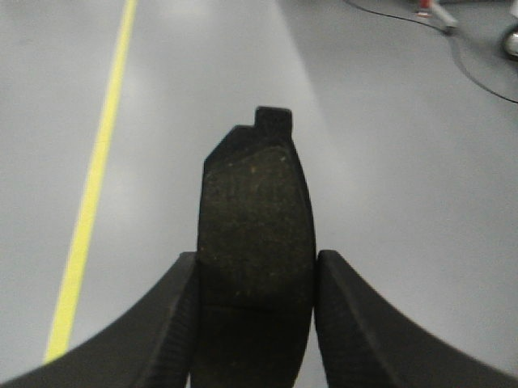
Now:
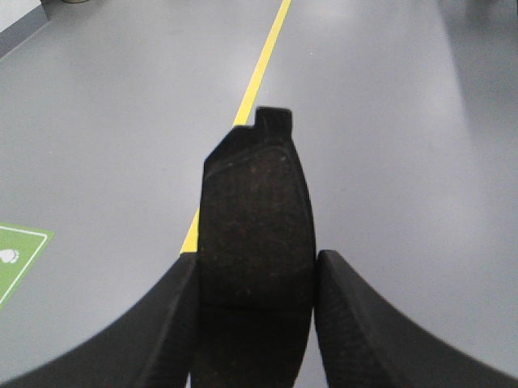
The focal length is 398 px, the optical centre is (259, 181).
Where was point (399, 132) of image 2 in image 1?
[254, 98]
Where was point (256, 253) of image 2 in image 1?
moved
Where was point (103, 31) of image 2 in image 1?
out of view
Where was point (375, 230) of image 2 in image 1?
hidden
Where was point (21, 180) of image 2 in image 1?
out of view
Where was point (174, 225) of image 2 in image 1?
[62, 219]
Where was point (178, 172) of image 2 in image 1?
[55, 173]
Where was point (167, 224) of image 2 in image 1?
[55, 220]
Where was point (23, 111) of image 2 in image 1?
out of view
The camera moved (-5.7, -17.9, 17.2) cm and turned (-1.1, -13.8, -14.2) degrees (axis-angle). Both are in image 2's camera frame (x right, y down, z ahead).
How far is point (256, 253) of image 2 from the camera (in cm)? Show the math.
Match in image 1: it moved, so can't triangulate
Estimated depth: about 12.1 cm
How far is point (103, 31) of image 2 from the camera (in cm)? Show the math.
Match in image 1: out of view, so can't triangulate
Estimated depth: about 248.1 cm
